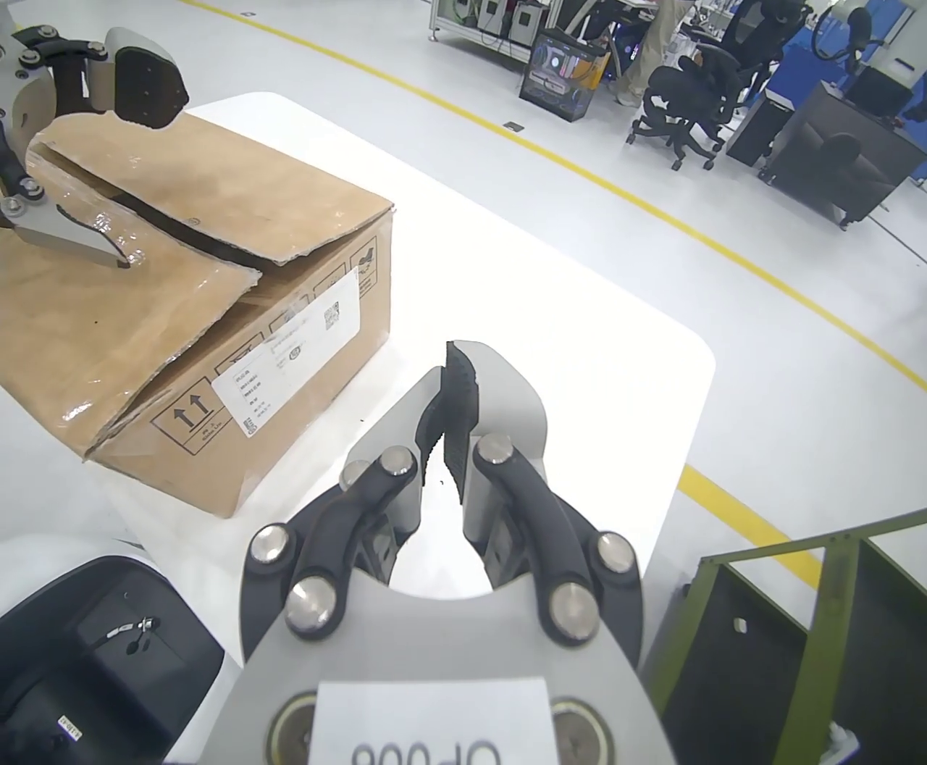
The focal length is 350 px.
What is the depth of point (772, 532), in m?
1.024
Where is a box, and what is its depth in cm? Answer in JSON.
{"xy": [182, 370], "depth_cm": 17.5}
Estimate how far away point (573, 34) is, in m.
2.334
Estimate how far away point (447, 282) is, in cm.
46.0
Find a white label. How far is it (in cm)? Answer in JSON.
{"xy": [262, 381], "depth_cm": 23.1}
